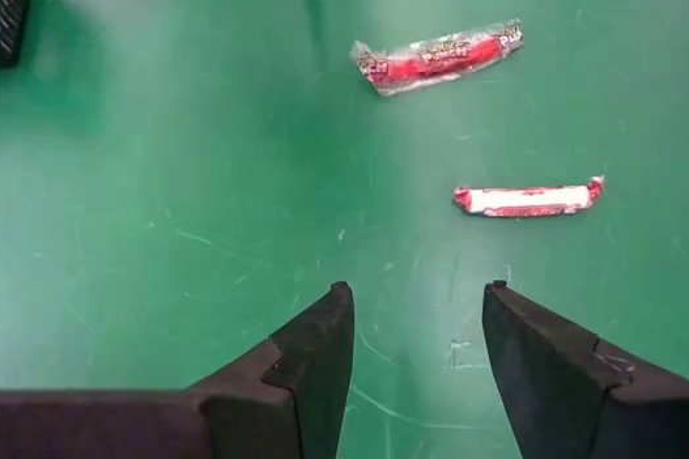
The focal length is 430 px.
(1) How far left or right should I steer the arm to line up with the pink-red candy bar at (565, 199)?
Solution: Right by 0.085 m.
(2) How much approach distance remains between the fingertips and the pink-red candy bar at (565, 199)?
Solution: 0.116 m.
